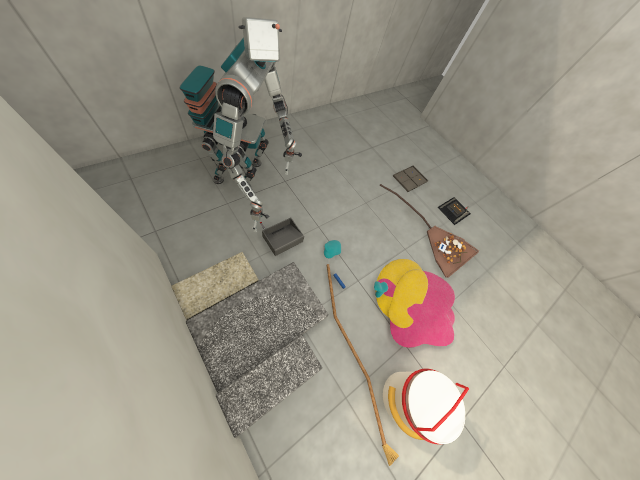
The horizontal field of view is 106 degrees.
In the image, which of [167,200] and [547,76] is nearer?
[167,200]

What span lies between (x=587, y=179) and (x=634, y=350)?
5.385 feet

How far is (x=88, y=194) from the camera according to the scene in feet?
3.534

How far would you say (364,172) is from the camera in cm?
266.1

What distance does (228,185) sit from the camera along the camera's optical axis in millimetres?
2252

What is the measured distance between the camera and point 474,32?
8.201ft

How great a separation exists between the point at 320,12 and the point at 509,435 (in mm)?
3725

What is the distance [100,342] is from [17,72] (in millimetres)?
1984

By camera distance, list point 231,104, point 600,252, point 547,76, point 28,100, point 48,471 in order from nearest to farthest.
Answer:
point 48,471 < point 231,104 < point 28,100 < point 547,76 < point 600,252

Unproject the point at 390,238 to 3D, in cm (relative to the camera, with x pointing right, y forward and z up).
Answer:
(67.7, 230.9, 1.4)

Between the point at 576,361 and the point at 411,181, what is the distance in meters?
2.169

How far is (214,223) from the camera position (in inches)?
80.57

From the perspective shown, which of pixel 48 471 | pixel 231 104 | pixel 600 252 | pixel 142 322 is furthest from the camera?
pixel 600 252

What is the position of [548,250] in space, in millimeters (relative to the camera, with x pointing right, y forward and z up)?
(2492, 2621, -115)

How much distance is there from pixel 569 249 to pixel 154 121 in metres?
4.377

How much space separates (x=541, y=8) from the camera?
2069 mm

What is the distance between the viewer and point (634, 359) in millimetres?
2180

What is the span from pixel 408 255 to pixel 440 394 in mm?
1151

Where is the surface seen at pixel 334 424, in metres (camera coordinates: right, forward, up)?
(0.093, 1.547, -1.188)

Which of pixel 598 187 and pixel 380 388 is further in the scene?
pixel 598 187

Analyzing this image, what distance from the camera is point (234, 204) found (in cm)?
216.9

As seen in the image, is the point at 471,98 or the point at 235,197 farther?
the point at 471,98

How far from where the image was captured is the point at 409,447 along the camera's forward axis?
1563 mm
